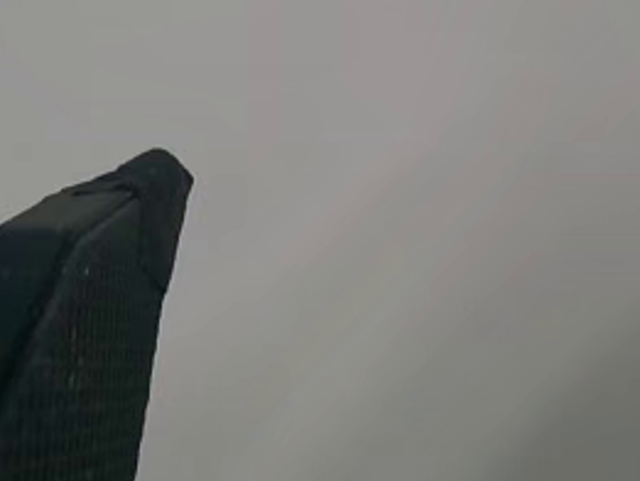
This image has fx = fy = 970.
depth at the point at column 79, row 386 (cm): 7.5
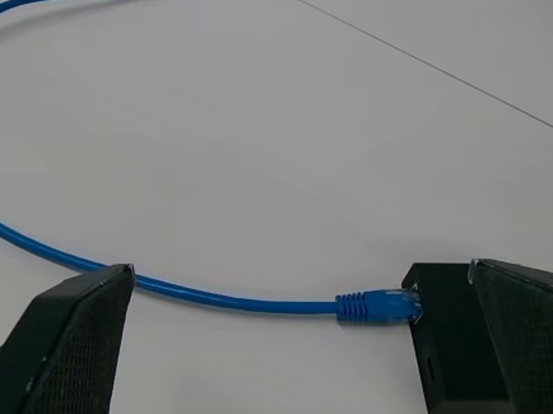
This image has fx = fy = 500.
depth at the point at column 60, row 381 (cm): 6.4
